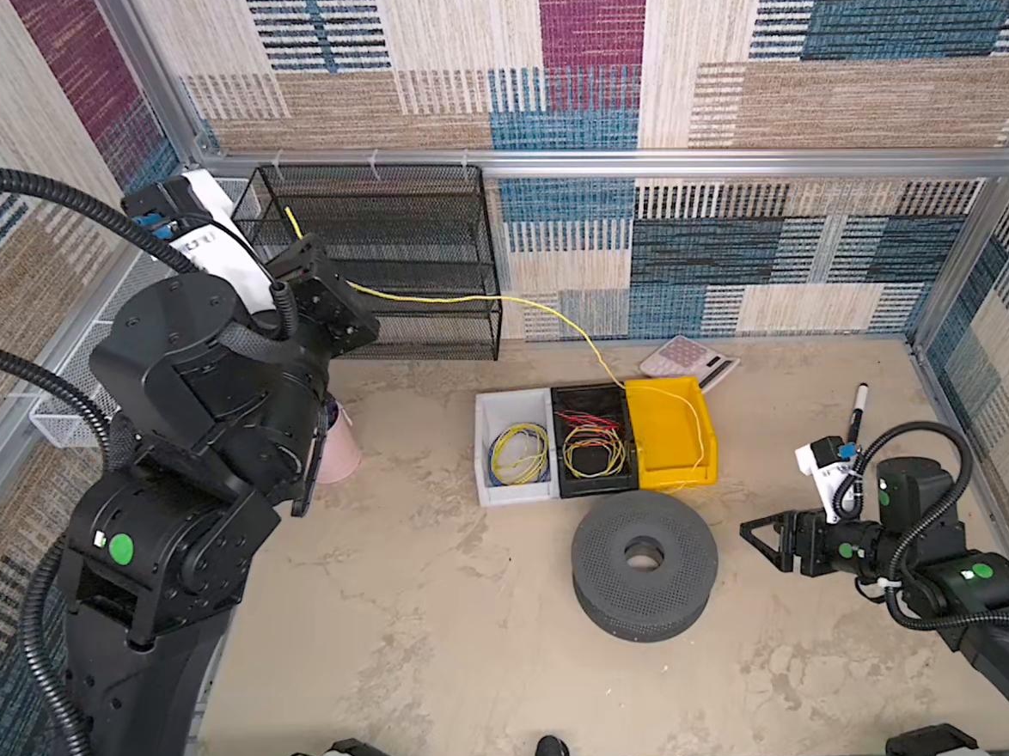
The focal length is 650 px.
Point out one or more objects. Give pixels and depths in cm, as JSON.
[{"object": "yellow cable in white bin", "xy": [527, 471], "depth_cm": 101.4}, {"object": "yellow cable in black bin", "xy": [587, 435], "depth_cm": 106.2}, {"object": "blue cable in white bin", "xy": [541, 432], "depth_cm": 103.1}, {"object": "grey perforated cable spool", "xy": [645, 563], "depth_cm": 93.4}, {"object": "red cable in black bin", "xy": [586, 419], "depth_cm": 101.6}, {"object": "black plastic bin", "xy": [592, 424], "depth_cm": 101.1}]
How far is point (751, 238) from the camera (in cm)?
111.9
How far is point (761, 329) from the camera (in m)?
1.29
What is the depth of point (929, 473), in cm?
60.3
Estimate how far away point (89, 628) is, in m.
0.33
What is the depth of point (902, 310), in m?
1.24
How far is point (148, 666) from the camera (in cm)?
32.3
